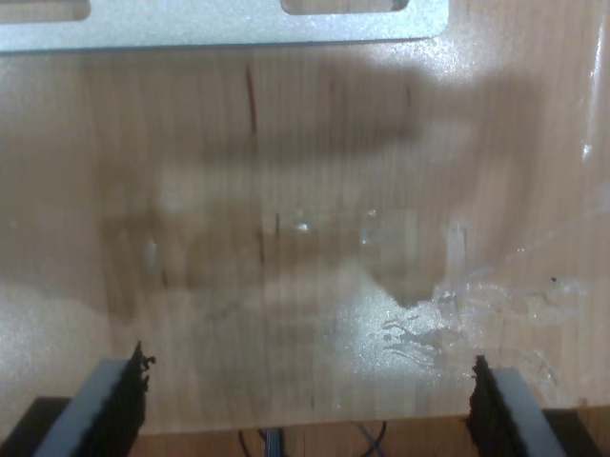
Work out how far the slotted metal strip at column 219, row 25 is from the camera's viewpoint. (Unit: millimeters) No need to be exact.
It's about 144 millimetres away.
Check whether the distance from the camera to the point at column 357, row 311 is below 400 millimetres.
yes
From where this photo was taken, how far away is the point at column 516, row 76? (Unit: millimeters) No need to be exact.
Close to 157 millimetres.
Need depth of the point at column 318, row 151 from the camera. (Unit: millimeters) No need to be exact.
The camera is 159 millimetres from the point at column 318, row 151.
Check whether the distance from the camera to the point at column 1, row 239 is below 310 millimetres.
yes
